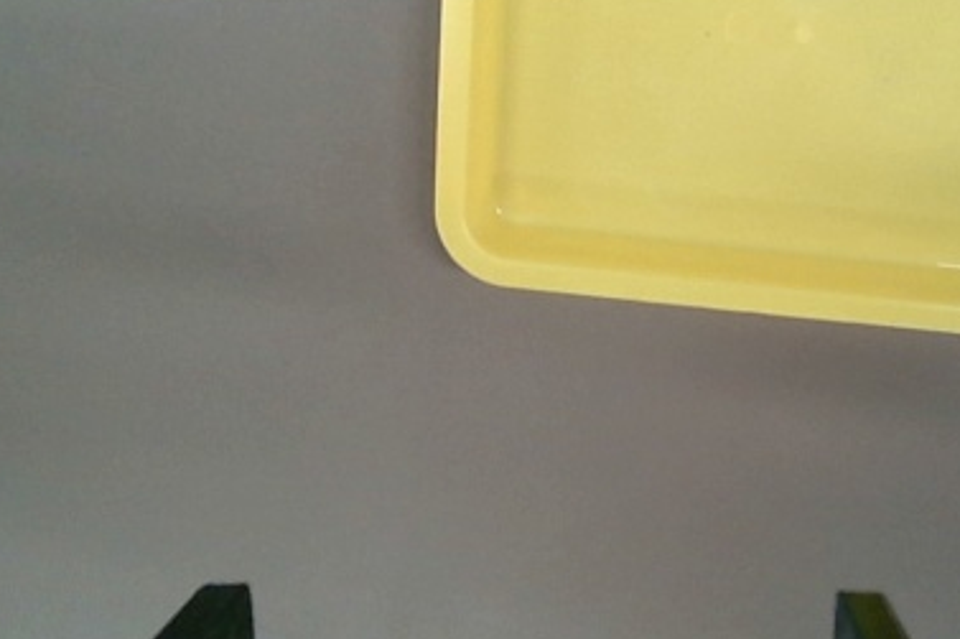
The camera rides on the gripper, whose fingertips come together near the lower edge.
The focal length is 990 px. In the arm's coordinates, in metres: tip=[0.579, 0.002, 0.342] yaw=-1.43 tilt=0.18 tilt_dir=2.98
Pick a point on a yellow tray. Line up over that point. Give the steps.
Yellow tray: at (464, 21)
Going straight down, the gripper lands at: (624, 173)
Error right in the image: about -0.070 m
Error up in the image: about 0.077 m
Image right, in the arm's axes = (cos(yaw), sin(yaw)) = (cos(-1.43), sin(-1.43)) = (0.140, -0.990)
Image up, in the arm's axes = (-sin(yaw), cos(yaw)) = (0.990, 0.140)
Move = error right * image right + error up * image up = -0.070 * (0.140, -0.990) + 0.077 * (0.990, 0.140) = (0.066, 0.080) m
Target = tip + move = (0.579, 0.002) + (0.066, 0.080) = (0.645, 0.082) m
Distance to move = sqrt(0.066^2 + 0.080^2) = 0.104 m
Lined up before moving (within 0.02 m)? 0.104 >= 0.02, so no
